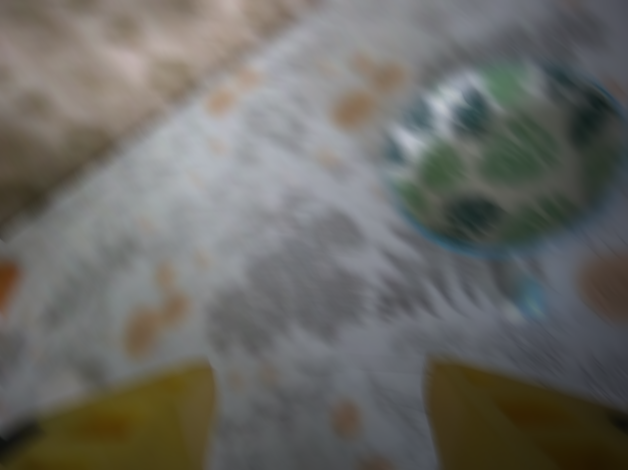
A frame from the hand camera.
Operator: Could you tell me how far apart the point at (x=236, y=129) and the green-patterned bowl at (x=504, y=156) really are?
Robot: 27.0 cm
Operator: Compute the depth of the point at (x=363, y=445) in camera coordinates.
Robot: 23.1 cm
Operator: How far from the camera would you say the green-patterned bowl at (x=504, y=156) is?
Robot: 24.9 cm
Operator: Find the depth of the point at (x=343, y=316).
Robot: 27.0 cm
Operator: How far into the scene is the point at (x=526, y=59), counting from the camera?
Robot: 28.7 cm
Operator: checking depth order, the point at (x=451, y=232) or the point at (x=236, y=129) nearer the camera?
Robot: the point at (x=451, y=232)
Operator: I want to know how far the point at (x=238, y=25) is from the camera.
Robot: 44.0 cm
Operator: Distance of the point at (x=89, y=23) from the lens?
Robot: 39.5 cm
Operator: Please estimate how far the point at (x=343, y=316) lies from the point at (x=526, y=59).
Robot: 23.7 cm
